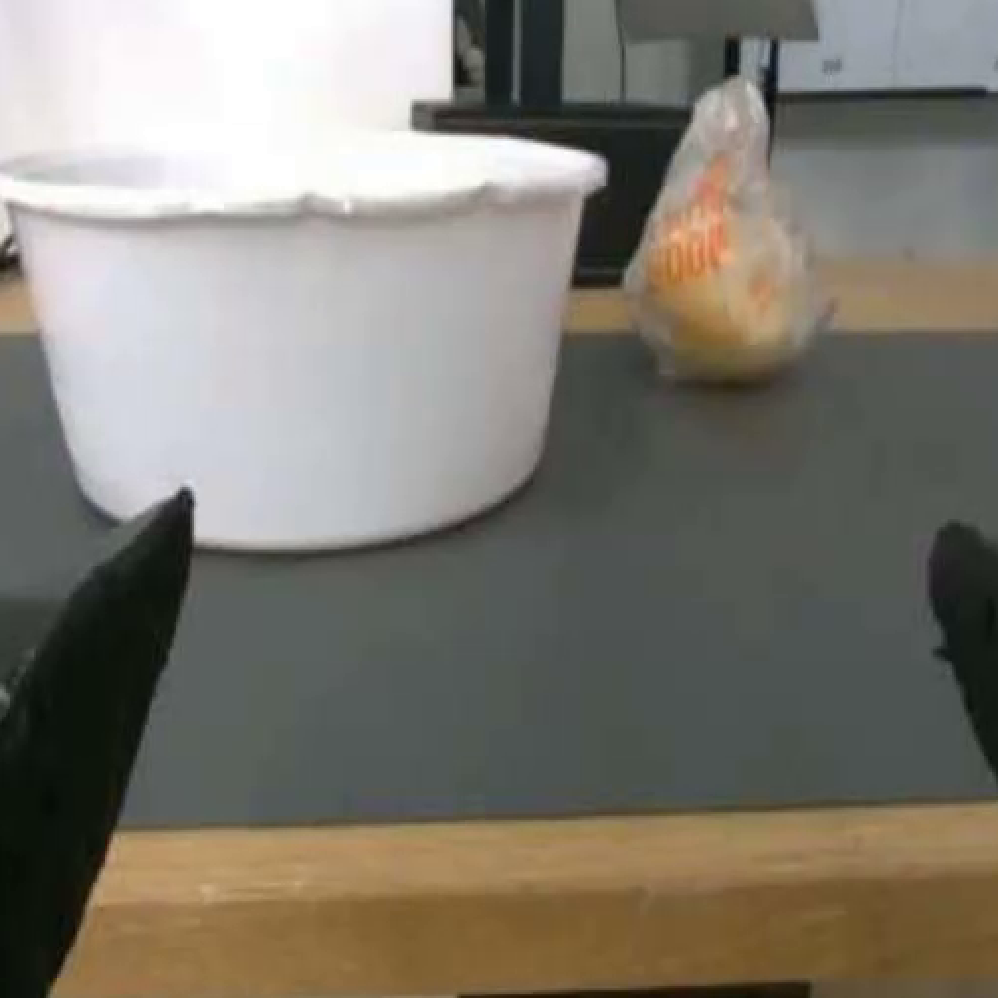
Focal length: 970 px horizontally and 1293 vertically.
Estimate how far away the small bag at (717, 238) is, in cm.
46.5
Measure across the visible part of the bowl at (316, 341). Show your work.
Physical span ~ 18.5 cm
Edges: (40, 341), (561, 341)
Span in pixels = 561 - 40 = 521 px
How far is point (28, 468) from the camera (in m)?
0.397
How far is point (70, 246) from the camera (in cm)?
29.9
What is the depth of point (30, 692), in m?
0.089
